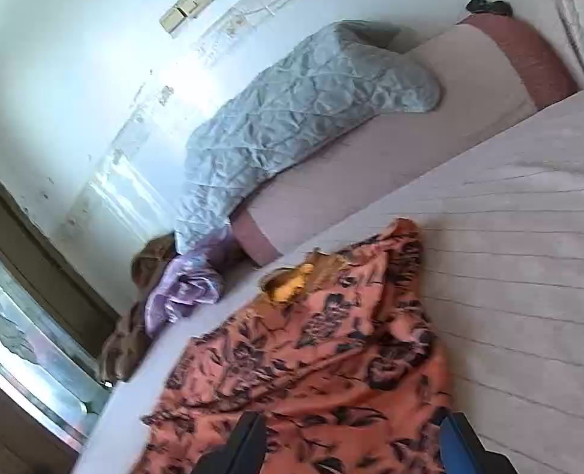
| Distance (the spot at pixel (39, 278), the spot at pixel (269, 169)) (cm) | 113 |
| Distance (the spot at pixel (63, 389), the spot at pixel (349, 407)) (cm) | 128 |
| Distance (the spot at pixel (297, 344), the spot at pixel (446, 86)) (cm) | 53 |
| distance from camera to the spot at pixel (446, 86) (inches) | 24 |
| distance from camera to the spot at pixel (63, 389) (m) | 1.09 |
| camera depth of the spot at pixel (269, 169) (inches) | 29 |
